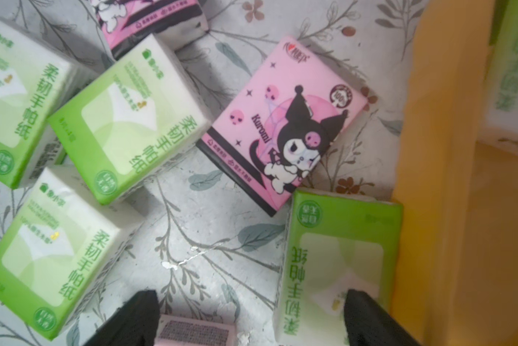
Q1. The pocket tissues at pixel column 128, row 117: still ahead of the fingertips after they advance 140 mm in the direction they face?
[a] Yes
[b] No
A1. [b] No

Q2. Which horizontal and vertical shift centers the end effector on the pocket tissues at pixel column 128, row 117?
[a] 64 mm to the left and 52 mm up
[b] 64 mm to the right and 52 mm up
[c] 64 mm to the right and 52 mm down
[d] 64 mm to the left and 52 mm down
A2. [a] 64 mm to the left and 52 mm up

Q3. What's the along-axis gap between the gripper tips and the storage box at pixel column 473, row 256?
[a] 74 mm
[b] 43 mm
A3. [b] 43 mm

